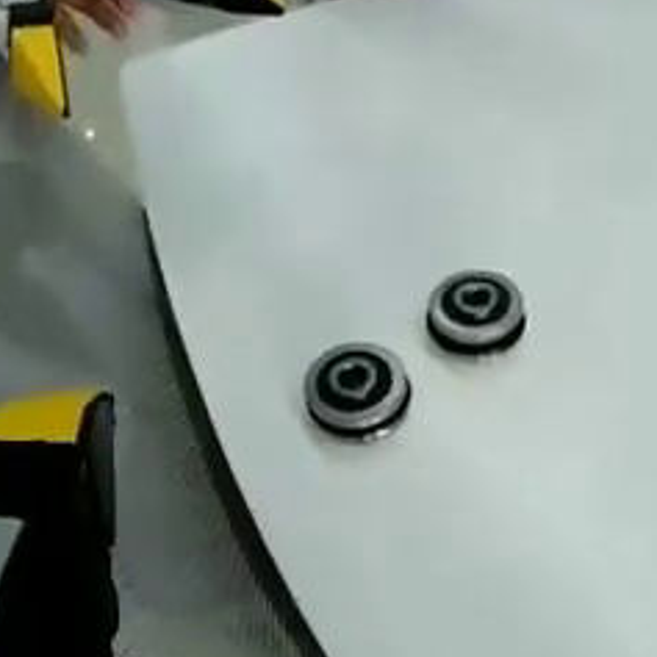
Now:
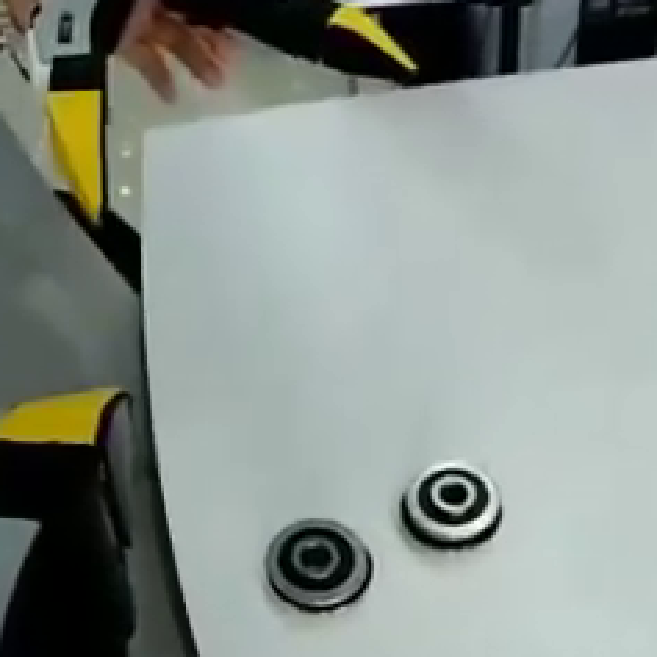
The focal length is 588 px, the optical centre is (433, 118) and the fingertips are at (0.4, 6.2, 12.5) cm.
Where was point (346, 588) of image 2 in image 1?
[386, 407]
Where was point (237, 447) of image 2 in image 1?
[255, 297]
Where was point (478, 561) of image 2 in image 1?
[508, 368]
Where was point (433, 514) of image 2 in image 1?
[459, 318]
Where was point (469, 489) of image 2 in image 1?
[492, 291]
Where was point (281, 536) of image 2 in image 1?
[316, 364]
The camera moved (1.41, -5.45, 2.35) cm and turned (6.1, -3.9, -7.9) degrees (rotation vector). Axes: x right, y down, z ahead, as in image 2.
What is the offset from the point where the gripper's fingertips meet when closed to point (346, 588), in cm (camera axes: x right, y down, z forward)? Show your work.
Match in image 1: (386, 407)
Lens distortion: too large to triangulate
Depth ≈ 17.2 cm
Right of the camera ≈ -3.4 cm
Down from the camera ≈ 18.2 cm
Offset = (right, down, depth) − fingertips = (-3.4, 18.2, 17.2) − (0.4, 6.2, 12.5) = (-3.8, 12.0, 4.7) cm
Would closing now pinch that exact spot? no
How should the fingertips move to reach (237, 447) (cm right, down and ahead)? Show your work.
Match in image 1: (255, 297)
Lens distortion: too large to triangulate
Depth ≈ 25.2 cm
Right of the camera ≈ -9.9 cm
Down from the camera ≈ 16.6 cm
Offset = (right, down, depth) − fingertips = (-9.9, 16.6, 25.2) − (0.4, 6.2, 12.5) = (-10.3, 10.4, 12.7) cm
Would closing now pinch that exact spot? no
